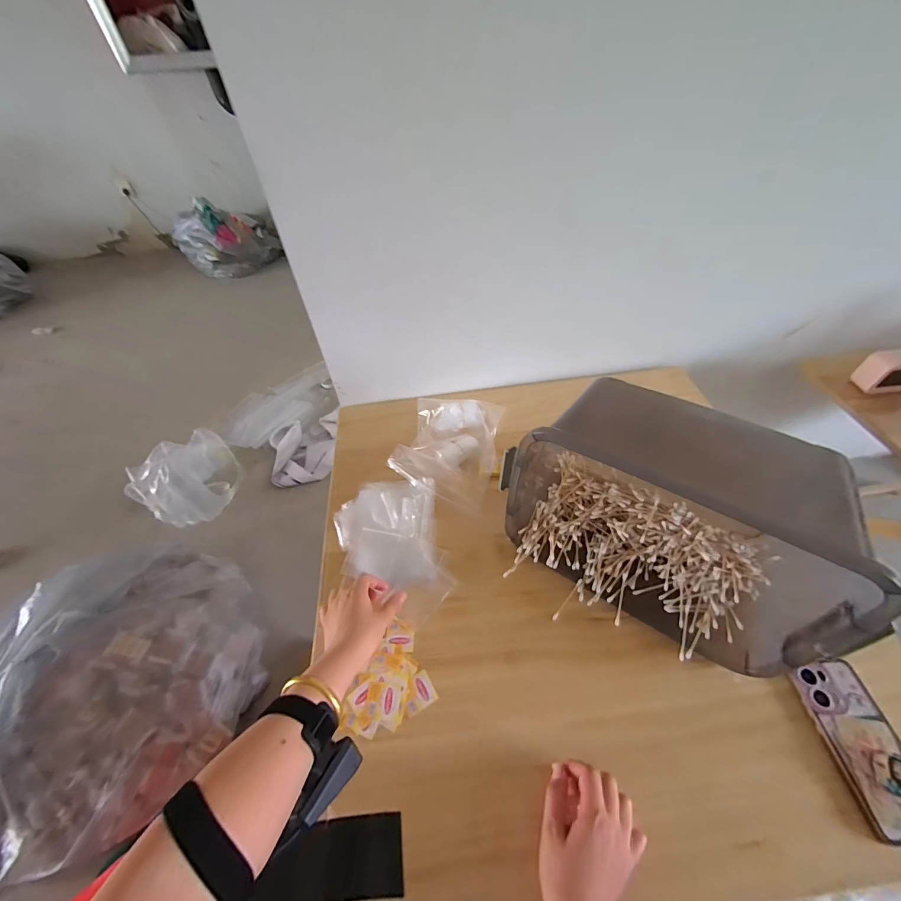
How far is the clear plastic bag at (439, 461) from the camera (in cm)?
72.3
